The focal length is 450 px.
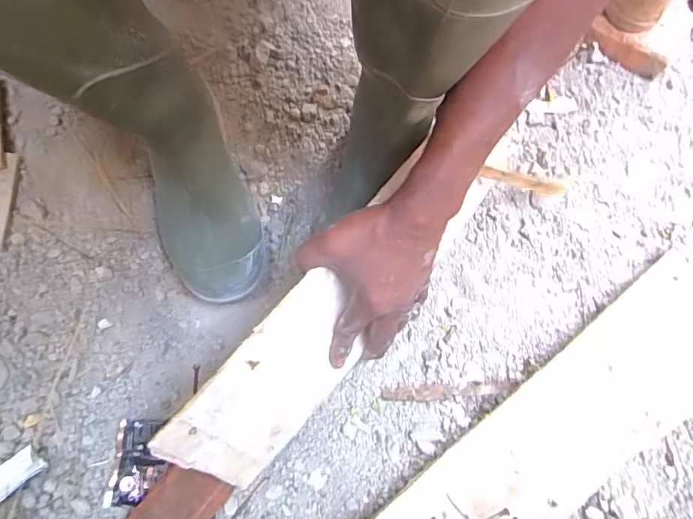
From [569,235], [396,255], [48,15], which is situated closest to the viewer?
[48,15]

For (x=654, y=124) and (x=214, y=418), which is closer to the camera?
(x=214, y=418)

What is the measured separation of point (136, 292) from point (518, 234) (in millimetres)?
432

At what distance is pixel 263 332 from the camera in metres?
0.363

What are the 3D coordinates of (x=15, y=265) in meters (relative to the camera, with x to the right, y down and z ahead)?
(-0.360, 0.006, 0.492)

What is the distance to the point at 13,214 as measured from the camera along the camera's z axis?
1.662 ft

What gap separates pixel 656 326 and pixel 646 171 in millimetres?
187

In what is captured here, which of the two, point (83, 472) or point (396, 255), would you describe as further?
point (83, 472)

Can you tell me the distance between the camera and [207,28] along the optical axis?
0.567 meters

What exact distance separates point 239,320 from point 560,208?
0.387m

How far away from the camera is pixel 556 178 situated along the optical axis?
0.528 meters

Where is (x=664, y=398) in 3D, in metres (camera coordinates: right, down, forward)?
(0.315, 0.138, 0.448)

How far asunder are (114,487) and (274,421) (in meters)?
0.185

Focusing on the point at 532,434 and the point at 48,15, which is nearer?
the point at 48,15

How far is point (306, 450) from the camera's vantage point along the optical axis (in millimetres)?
457

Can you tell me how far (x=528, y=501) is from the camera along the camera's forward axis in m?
0.419

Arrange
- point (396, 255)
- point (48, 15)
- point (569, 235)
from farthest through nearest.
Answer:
point (569, 235) > point (396, 255) > point (48, 15)

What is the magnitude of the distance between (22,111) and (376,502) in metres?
0.593

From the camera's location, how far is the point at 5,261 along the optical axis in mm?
491

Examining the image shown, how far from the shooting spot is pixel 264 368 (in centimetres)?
37.0

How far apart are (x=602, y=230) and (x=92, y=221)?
0.579m

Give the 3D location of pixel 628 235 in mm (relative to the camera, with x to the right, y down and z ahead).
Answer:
(321, -28, 514)

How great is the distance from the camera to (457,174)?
1.101 feet
